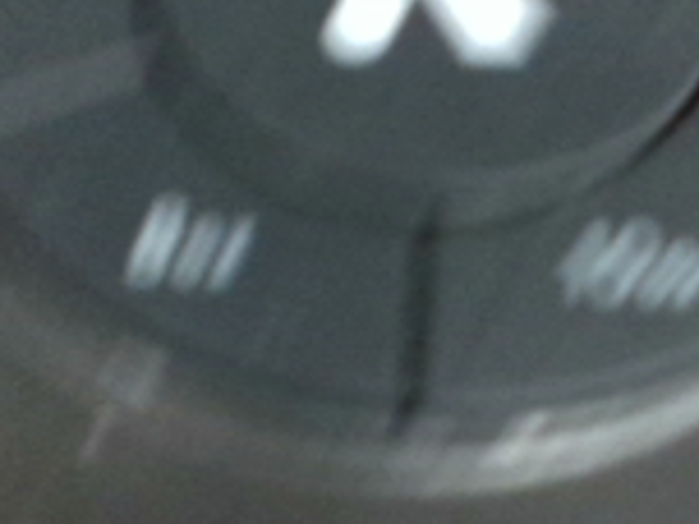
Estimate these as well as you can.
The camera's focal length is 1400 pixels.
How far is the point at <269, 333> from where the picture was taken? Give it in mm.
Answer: 81 millimeters from the camera.
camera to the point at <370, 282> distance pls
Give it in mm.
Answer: About 82 millimeters from the camera.
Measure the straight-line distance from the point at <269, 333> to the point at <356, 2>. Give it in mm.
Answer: 24 millimeters or so.
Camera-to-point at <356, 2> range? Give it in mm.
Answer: The camera is 92 millimeters from the point at <356, 2>.
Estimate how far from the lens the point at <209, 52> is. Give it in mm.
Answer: 90 millimeters from the camera.
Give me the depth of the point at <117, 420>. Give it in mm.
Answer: I'd estimate 78 millimeters.
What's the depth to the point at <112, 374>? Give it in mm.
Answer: I'd estimate 80 millimeters.
